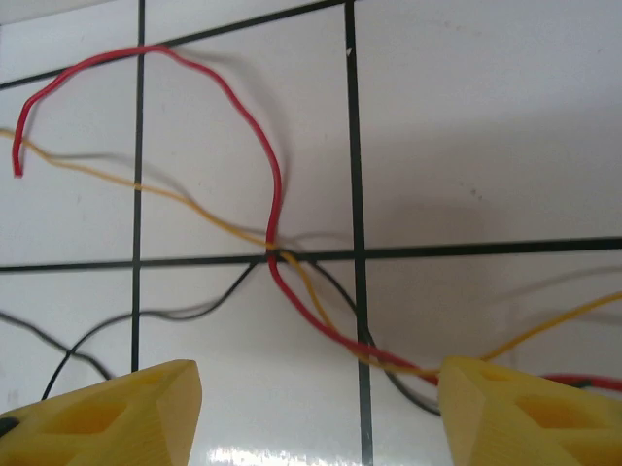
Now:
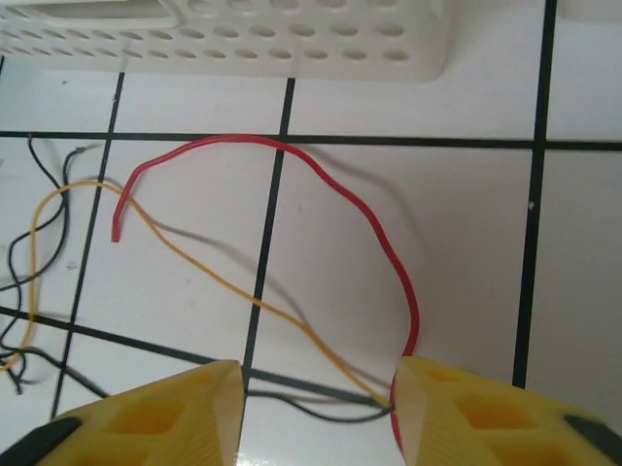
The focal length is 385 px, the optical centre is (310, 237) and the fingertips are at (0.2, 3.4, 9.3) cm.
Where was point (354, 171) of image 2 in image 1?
[208, 57]
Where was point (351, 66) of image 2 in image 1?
out of view
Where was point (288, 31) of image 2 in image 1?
out of view
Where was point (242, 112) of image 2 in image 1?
[105, 35]
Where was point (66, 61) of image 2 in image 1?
out of view
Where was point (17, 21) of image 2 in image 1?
out of view
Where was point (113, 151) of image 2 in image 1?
[1, 102]
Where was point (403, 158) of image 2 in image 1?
[247, 36]
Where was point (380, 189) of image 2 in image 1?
[230, 67]
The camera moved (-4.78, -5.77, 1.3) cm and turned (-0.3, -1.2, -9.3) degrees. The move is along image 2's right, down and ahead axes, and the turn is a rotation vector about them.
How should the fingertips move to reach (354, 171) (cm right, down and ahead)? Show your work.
Match in image 1: (208, 57)
Lens distortion: small
Without the rotation = (208, 57) rotated by (0.3, 1.2, 9.3) degrees = (247, 42)
Parallax in y = 42 − 171 = -129 px
Pixels from centre = 42 − 237 = -195 px
Depth = (focal length × move down − pixels from centre × move ahead) / parallax = (385 × (-5.77) − (-195) × 1.3) / (-129) = (-2221.45 − (-253.5)) / (-129) = -1967.95 / (-129) = 15.3 cm
Right of the camera = (x − centre x) × depth / focal length = (354 − 310) × 15.3 / 385 = 1.7 cm
Down from the camera = (y − centre y) × depth / focal length = (171 − 237) × 15.3 / 385 = -2.6 cm
From the fingertips = (right, down, depth) − fingertips = (1.7, -2.6, 15.3) − (0.2, 3.4, 9.3) = (1.5, -6.0, 6.0) cm
Between the fingers? no
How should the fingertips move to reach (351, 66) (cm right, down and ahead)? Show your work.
Match in image 1: out of view, so can't triangulate
Depth by eye ≈ 14.8 cm
Right of the camera = (x − centre x) × depth / focal length = (351 − 310) × 14.8 / 385 = 1.6 cm
Down from the camera = (y − centre y) × depth / focal length = (66 − 237) × 14.8 / 385 = -6.6 cm
From the fingertips = (right, down, depth) − fingertips = (1.6, -6.6, 14.8) − (0.2, 3.4, 9.3) = (1.4, -10.0, 5.5) cm
Between the fingers? no
